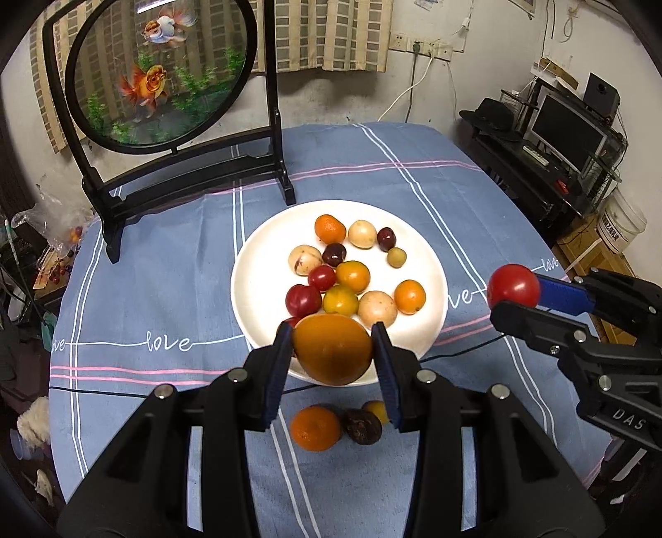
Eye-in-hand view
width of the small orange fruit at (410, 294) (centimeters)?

3.6

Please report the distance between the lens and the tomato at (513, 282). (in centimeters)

10.1

